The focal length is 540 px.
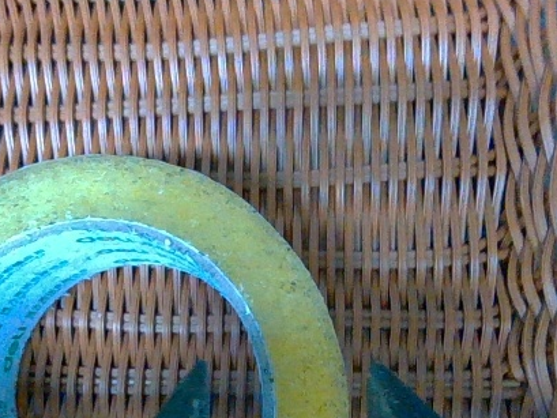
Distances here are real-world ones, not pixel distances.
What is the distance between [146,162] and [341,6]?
9.5cm

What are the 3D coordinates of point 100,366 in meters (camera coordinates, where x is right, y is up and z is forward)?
(-0.054, -0.048, 0.156)

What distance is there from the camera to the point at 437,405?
149mm

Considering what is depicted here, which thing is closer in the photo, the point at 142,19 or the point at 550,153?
the point at 550,153

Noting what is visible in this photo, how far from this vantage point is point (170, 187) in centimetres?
11.2

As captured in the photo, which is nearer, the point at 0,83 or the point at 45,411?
the point at 45,411

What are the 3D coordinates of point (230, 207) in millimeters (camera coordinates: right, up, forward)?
(-10, 0, 111)

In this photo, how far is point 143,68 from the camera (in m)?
0.17

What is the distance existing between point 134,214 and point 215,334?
0.190 ft

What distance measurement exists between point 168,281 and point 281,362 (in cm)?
6.6

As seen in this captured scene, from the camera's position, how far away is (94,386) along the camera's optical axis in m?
0.15

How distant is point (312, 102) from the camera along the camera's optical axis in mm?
168

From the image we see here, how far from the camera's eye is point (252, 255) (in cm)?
10.8

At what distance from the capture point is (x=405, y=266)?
0.16 m

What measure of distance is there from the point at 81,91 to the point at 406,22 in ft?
0.34

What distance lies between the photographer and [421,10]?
174 mm

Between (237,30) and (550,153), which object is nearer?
(550,153)

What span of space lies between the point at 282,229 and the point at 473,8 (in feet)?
0.29

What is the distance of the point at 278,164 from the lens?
168 mm

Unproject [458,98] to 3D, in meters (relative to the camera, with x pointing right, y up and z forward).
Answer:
(0.053, 0.032, 0.169)

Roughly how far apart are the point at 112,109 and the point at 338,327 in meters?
0.10
